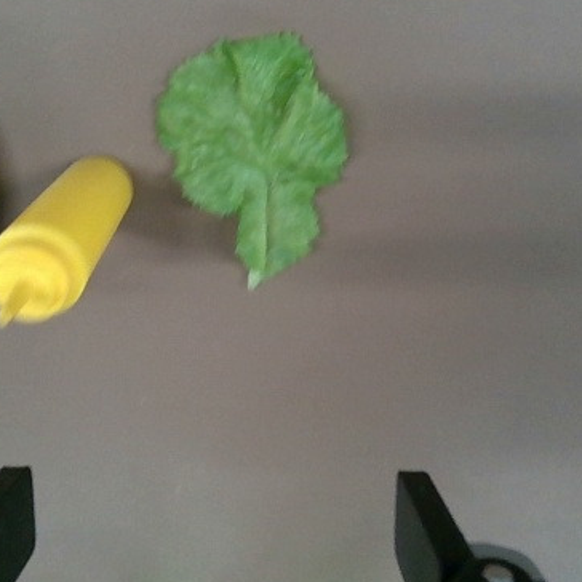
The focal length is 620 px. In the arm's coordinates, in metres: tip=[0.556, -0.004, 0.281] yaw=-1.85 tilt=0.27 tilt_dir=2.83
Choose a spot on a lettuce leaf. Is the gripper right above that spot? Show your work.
Lettuce leaf: pixel (251, 130)
Where the gripper would land: (244, 202)
Error right in the image ≈ 0.005 m
Error up in the image ≈ 0.046 m
Image right, in the arm's axes = (cos(yaw), sin(yaw)) = (cos(-1.85), sin(-1.85)) = (-0.276, -0.961)
Image up, in the arm's axes = (-sin(yaw), cos(yaw)) = (0.961, -0.276)
Move = error right × image right + error up × image up = 0.005 × (-0.276, -0.961) + 0.046 × (0.961, -0.276) = (0.043, -0.018) m
New position = tip + move = (0.556, -0.004) + (0.043, -0.018) = (0.599, -0.022) m
Length of the move = √(0.043² + (-0.018)²) = 0.047 m
Lined up (within 0.02 m)? 0.047 ≥ 0.02, so no
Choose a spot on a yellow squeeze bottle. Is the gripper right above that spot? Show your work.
Yellow squeeze bottle: pixel (39, 266)
Where the gripper would land: (244, 202)
Error right in the image ≈ -0.089 m
Error up in the image ≈ 0.010 m, ignoring height (the point only appears below the landing spot because of the viewpoint)
Image right, in the arm's axes = (cos(yaw), sin(yaw)) = (cos(-1.85), sin(-1.85)) = (-0.276, -0.961)
Image up, in the arm's axes = (-sin(yaw), cos(yaw)) = (0.961, -0.276)
Move = error right × image right + error up × image up = -0.089 × (-0.276, -0.961) + 0.010 × (0.961, -0.276) = (0.034, 0.083) m
New position = tip + move = (0.556, -0.004) + (0.034, 0.083) = (0.590, 0.079) m
Length of the move = √(0.034² + 0.083²) = 0.090 m
Lined up (within 0.02 m)? 0.090 ≥ 0.02, so no
